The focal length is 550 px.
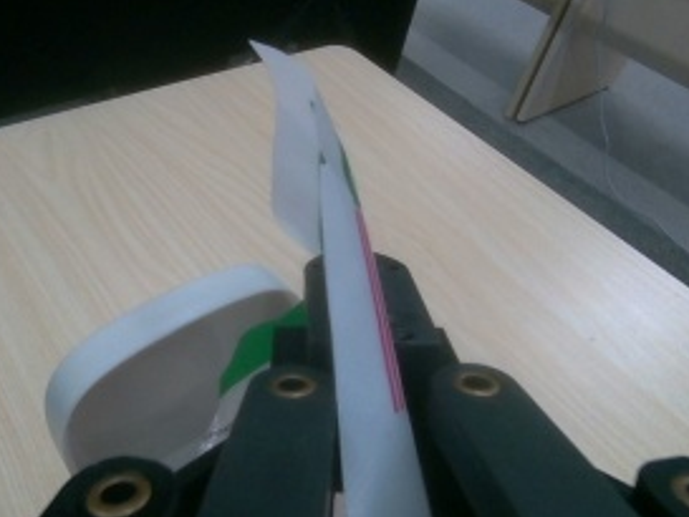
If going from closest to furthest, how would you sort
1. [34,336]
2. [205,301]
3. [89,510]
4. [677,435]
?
[89,510] → [205,301] → [34,336] → [677,435]

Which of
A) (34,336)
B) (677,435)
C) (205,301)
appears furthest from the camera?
(677,435)

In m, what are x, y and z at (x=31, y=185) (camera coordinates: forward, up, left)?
(0.387, 0.054, 0.232)

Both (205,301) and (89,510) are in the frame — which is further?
(205,301)

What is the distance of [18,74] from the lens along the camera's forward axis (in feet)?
2.187

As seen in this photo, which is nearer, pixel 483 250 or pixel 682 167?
pixel 483 250

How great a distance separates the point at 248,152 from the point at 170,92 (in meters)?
0.111

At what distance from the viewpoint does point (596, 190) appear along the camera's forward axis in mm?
1703

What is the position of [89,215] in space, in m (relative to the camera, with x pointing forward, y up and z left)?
(0.379, 0.031, 0.183)

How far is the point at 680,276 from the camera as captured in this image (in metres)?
1.521

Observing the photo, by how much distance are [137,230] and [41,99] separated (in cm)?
46.7

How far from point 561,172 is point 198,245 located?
157.1 cm

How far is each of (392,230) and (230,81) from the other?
9.10 inches

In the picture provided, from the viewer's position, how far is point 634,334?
0.403 metres

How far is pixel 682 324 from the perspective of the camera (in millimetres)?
418

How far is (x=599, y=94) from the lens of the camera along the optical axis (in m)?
2.094

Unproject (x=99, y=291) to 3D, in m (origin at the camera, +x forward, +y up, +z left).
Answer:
(0.339, -0.021, 0.157)

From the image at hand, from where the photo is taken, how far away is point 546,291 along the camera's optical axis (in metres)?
0.416

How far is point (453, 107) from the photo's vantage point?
6.138ft

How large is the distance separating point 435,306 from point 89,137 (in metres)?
0.306

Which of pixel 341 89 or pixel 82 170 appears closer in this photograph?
pixel 82 170

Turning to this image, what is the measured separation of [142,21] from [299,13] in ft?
1.128

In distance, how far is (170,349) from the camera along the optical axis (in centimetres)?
12.8
